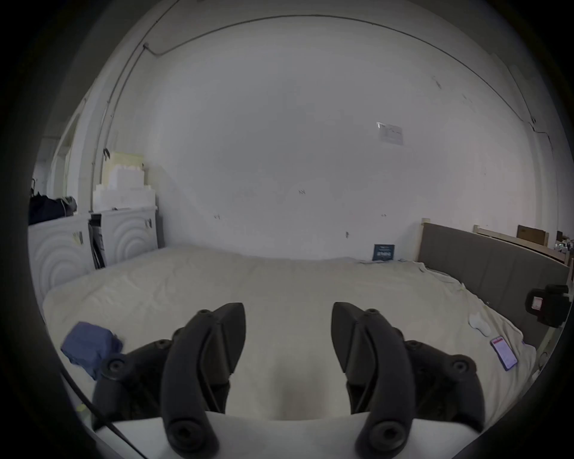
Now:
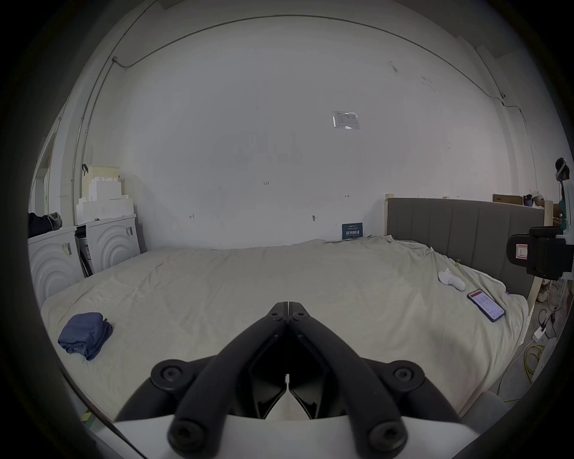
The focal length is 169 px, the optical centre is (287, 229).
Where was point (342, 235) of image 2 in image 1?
[373, 255]
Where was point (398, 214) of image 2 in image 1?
[433, 242]
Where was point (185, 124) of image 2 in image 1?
[218, 118]
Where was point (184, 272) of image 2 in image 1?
[205, 281]
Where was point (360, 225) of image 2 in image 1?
[392, 247]
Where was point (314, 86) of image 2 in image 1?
[359, 93]
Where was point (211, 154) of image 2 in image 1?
[244, 153]
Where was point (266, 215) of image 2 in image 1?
[297, 225]
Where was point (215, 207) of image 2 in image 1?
[243, 210]
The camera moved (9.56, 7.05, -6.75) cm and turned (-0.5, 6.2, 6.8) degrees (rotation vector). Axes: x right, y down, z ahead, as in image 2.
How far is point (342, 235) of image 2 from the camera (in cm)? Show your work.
In image 1: (373, 255)
Lens distortion: too large to triangulate
Depth ≈ 127.6 cm
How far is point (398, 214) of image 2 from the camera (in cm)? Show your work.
In image 1: (433, 242)
Lens distortion: too large to triangulate
Depth ≈ 100.2 cm
